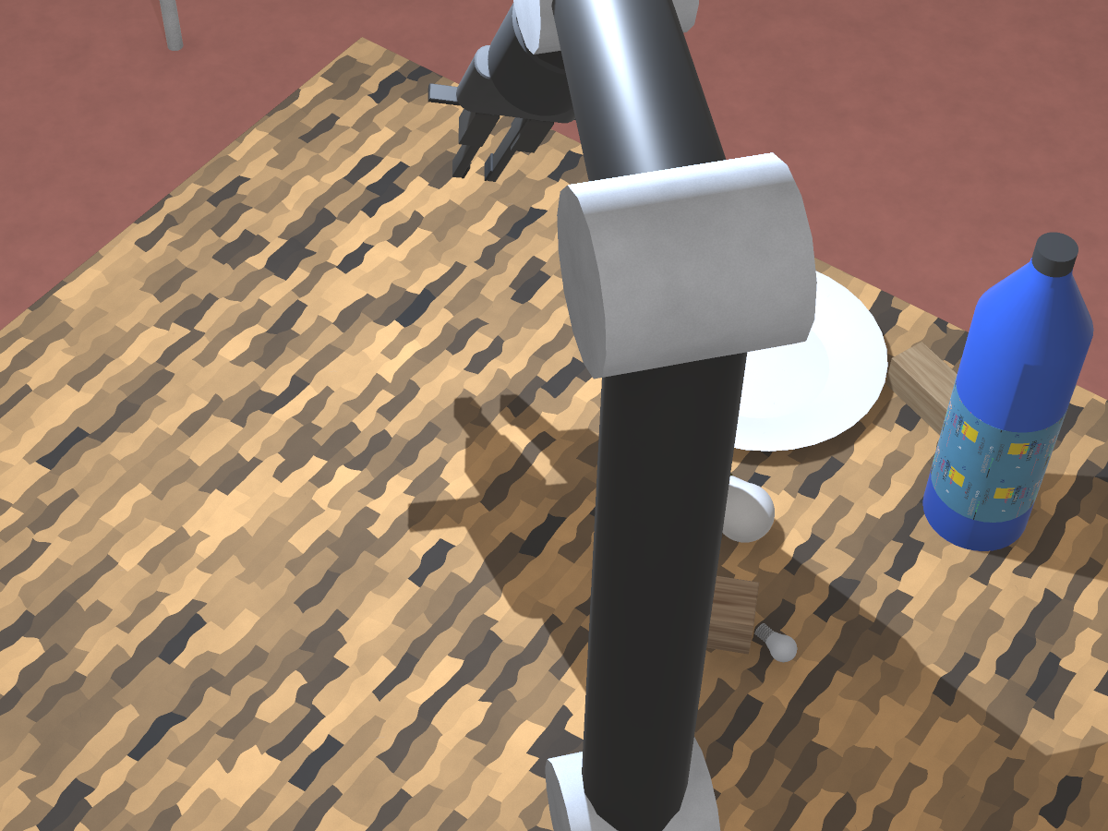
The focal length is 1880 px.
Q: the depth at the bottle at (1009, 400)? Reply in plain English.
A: Somewhere near 4.6 feet.
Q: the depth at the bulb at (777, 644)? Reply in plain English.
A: Somewhere near 4.8 feet.
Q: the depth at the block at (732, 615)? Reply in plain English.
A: Somewhere near 4.8 feet.
